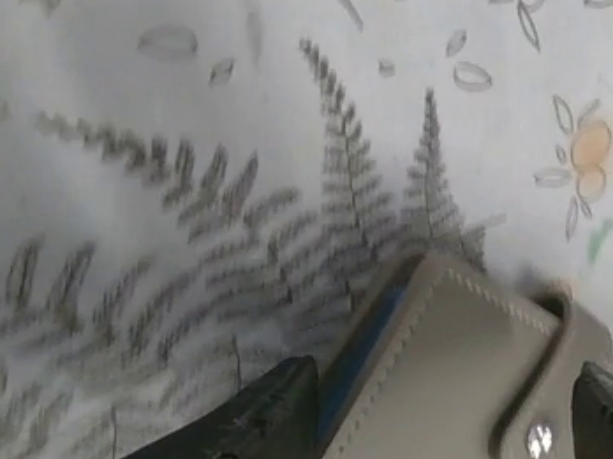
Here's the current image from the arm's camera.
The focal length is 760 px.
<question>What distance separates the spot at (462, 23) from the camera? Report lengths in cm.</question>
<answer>Depth: 14.5 cm.</answer>
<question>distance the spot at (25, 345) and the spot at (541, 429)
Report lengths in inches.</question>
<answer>roughly 4.2 in</answer>
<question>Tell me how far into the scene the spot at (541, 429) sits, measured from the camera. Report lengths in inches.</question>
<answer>It's about 6.5 in away.</answer>
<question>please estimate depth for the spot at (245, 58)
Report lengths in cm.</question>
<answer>Maybe 13.0 cm.</answer>
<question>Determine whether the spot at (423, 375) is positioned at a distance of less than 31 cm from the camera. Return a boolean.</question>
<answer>True</answer>
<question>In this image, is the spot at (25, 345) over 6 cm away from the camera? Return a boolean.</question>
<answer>True</answer>
